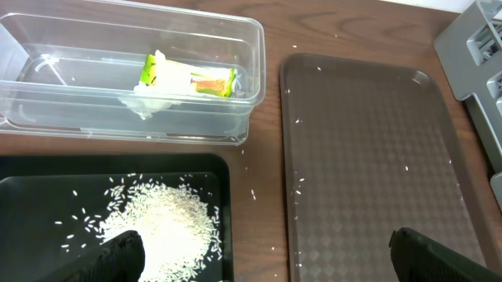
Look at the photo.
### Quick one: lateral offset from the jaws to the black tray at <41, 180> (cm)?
26.3 left

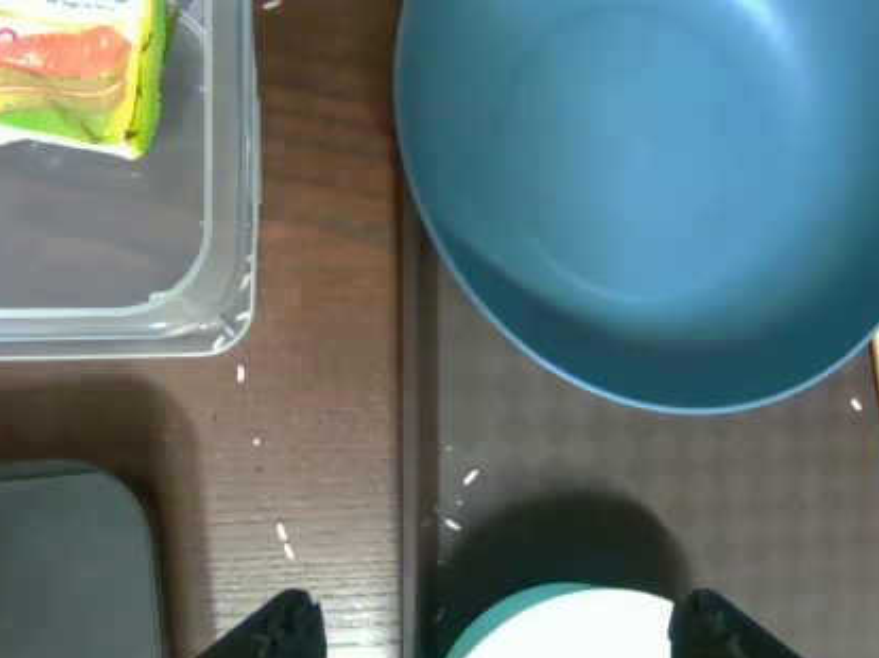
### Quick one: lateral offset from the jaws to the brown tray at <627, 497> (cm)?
5.4 right

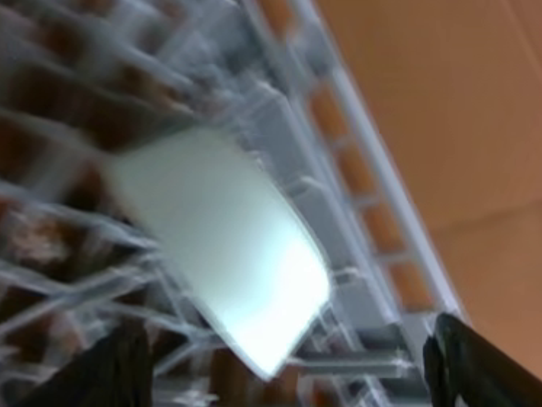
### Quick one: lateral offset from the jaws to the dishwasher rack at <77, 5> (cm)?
12.2 left

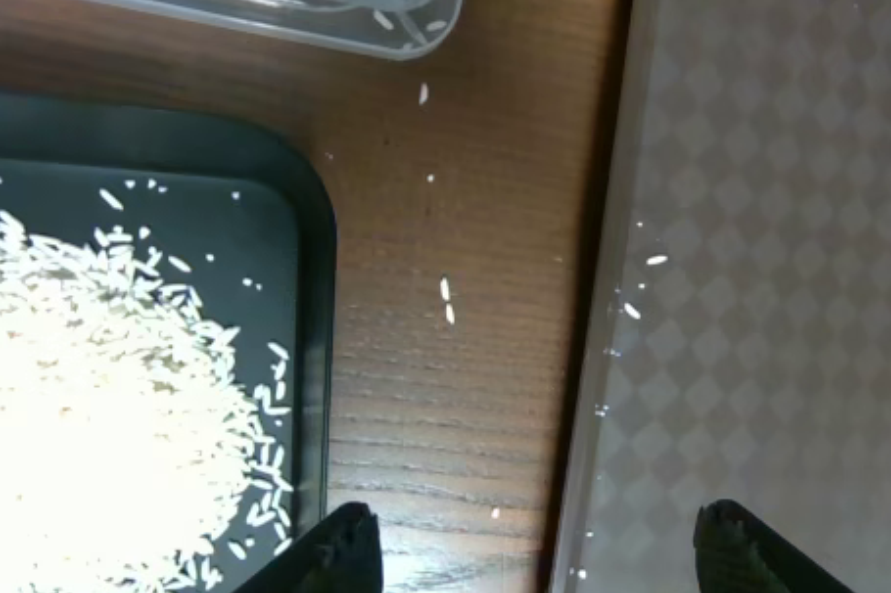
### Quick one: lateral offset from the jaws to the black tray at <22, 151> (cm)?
12.8 left

